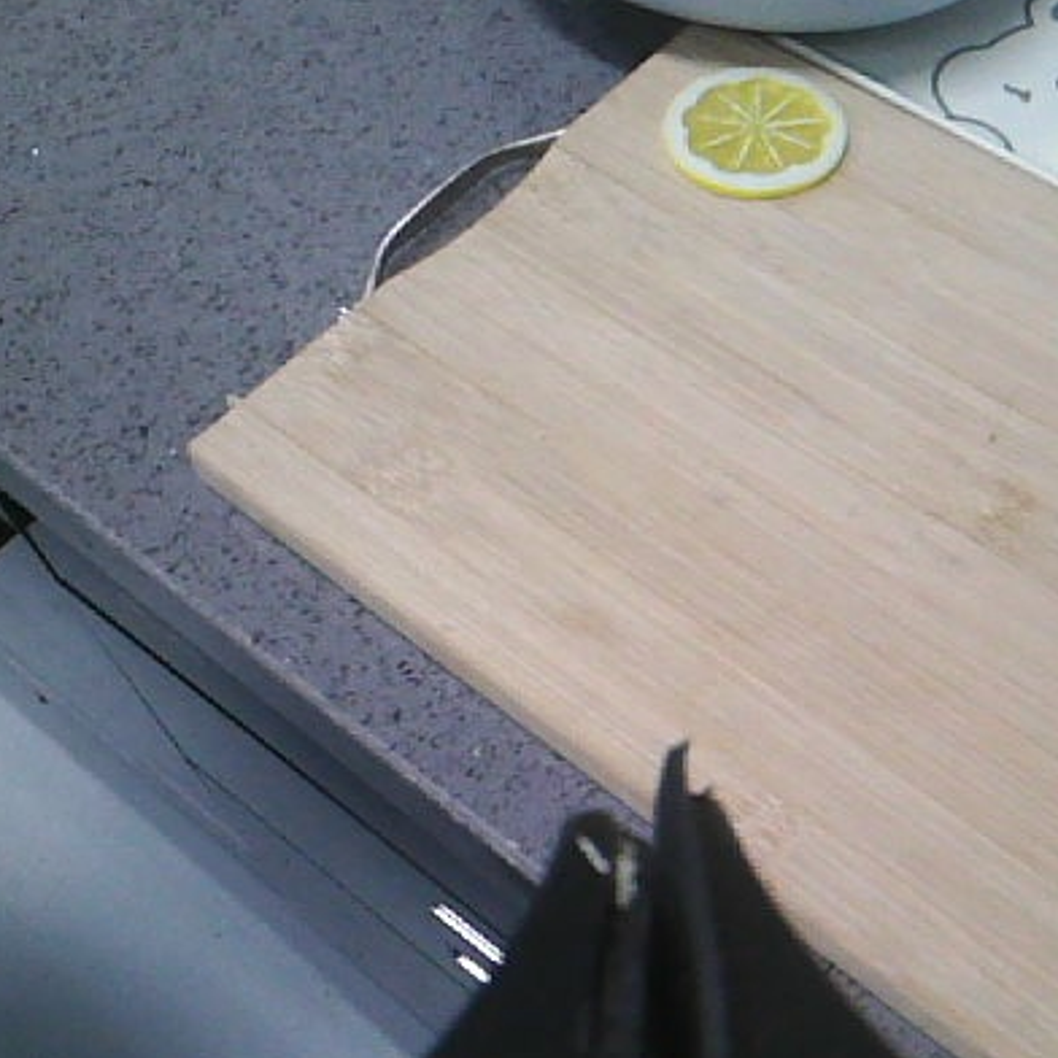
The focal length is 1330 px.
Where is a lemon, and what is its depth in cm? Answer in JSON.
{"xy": [754, 133], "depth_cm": 42.4}
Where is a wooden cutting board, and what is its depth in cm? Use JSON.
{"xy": [1043, 570], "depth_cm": 34.4}
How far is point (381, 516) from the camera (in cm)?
35.2
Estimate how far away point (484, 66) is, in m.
0.47
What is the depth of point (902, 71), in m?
0.47
